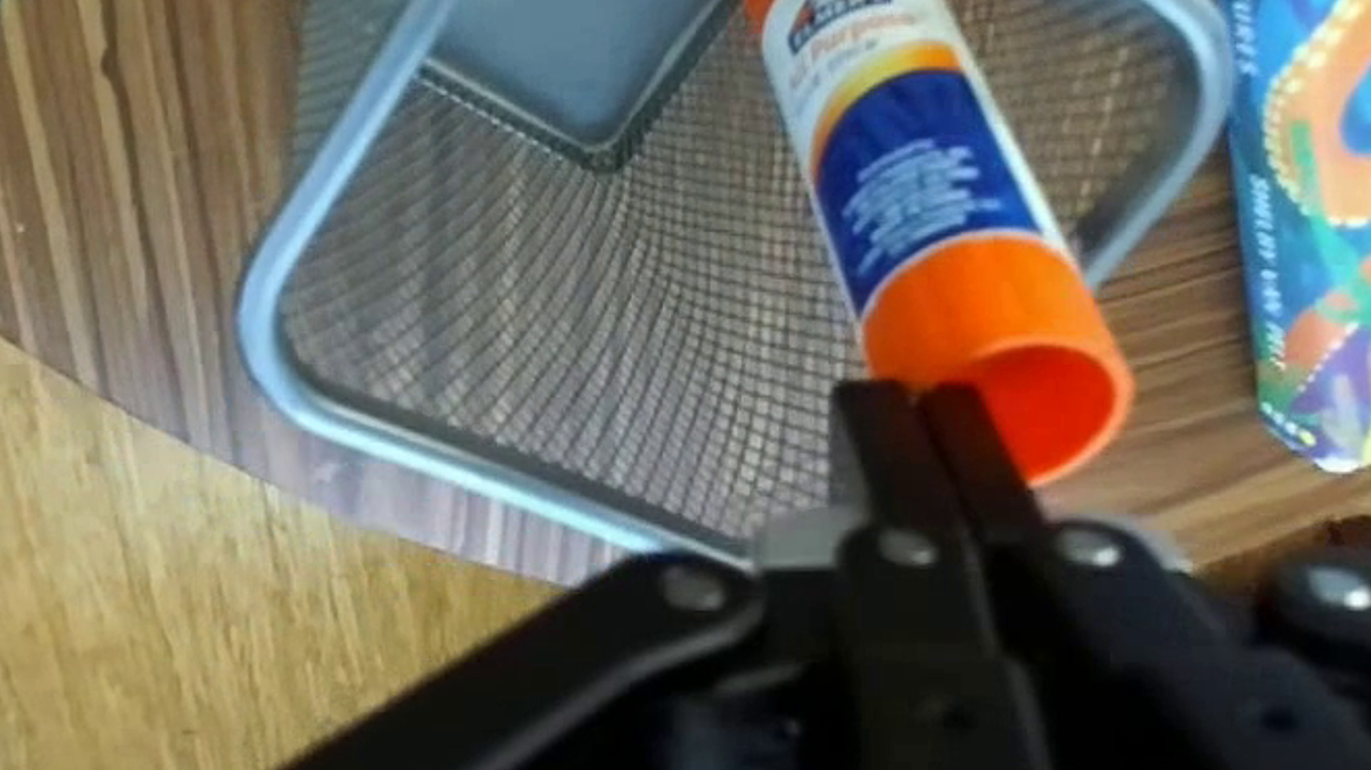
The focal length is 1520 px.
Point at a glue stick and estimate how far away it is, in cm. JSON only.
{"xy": [966, 290], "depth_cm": 16.8}
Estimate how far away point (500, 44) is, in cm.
28.4
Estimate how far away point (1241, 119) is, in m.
0.324
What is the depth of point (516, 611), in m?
1.675
